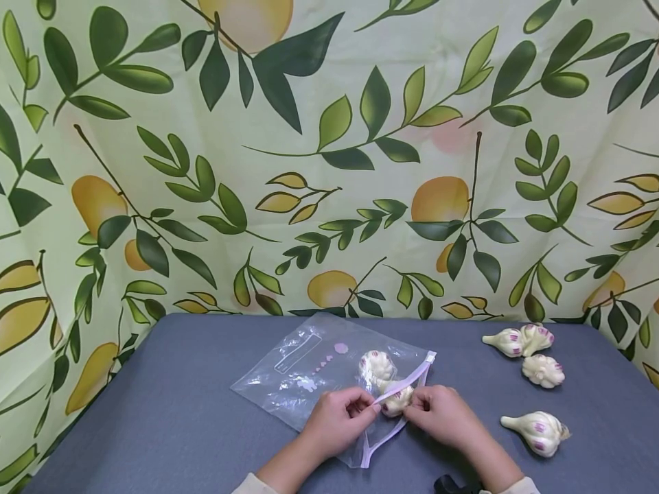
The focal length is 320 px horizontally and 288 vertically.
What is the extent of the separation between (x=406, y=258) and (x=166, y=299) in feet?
1.781

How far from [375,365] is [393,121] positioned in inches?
17.77

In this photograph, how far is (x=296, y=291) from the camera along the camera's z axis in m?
0.713

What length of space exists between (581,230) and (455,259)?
23.5 cm

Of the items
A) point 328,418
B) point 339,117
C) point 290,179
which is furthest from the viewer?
point 290,179

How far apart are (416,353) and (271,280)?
1.108 feet

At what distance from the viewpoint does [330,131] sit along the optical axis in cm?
49.9

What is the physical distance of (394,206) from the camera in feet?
1.900

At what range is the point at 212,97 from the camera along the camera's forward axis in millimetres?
465

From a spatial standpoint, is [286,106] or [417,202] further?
[417,202]

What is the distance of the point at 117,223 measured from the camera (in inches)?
22.98

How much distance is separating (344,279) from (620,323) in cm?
59.8

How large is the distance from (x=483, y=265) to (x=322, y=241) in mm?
342

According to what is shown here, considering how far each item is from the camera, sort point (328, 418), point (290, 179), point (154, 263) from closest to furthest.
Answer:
point (328, 418) → point (290, 179) → point (154, 263)

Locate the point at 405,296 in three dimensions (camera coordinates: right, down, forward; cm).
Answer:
(17.0, 12.3, 70.5)

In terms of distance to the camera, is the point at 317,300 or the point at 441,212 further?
the point at 317,300

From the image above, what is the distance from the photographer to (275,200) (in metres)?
0.566

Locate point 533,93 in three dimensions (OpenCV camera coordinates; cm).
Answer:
(30.2, -25.2, 45.8)

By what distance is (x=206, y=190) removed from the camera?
56.0cm

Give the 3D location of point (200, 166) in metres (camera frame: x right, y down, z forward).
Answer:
(-0.212, -0.147, 0.535)

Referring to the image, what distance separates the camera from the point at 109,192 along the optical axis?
0.561 m

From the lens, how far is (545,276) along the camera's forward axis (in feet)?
2.162

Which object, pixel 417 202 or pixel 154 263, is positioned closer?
pixel 417 202
